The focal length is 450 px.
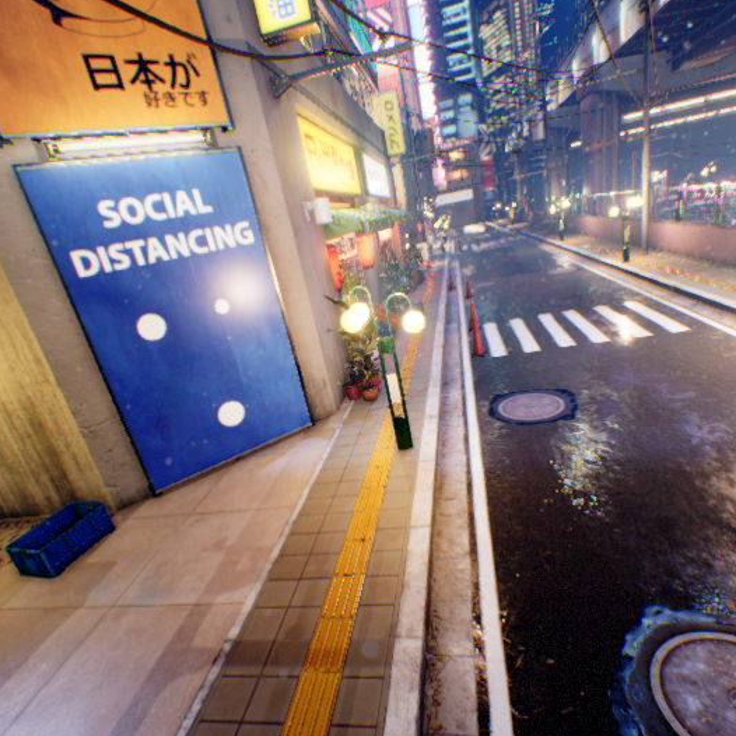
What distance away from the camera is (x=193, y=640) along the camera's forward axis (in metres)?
3.90

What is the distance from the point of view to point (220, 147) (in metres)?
6.63

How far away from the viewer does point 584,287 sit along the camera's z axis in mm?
15108

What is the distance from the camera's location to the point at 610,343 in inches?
375

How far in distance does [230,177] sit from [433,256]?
28945mm

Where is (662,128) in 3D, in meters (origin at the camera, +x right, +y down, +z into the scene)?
(37.91, -30.63, 58.60)

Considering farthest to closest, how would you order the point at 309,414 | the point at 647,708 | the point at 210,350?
the point at 309,414 → the point at 210,350 → the point at 647,708

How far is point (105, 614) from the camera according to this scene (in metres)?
4.44

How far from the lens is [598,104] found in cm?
2831

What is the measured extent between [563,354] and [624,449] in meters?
4.07

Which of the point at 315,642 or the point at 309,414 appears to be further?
the point at 309,414

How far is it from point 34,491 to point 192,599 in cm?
389

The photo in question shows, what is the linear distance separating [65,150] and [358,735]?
260 inches

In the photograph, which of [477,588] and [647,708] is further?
[477,588]

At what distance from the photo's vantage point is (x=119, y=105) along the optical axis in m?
5.73

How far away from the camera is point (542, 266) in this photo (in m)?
21.0

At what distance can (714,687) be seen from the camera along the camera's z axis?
9.35ft

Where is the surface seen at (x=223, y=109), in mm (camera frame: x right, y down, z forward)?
(-1972, -3505, 6390)

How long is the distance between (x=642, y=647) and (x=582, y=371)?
19.4 ft

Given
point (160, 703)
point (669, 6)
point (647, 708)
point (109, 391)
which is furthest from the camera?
point (669, 6)

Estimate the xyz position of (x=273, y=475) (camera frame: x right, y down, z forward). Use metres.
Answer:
(-1.38, 1.59, 6.53)

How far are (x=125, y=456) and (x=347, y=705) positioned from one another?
15.9ft

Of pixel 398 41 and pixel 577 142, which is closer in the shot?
pixel 577 142
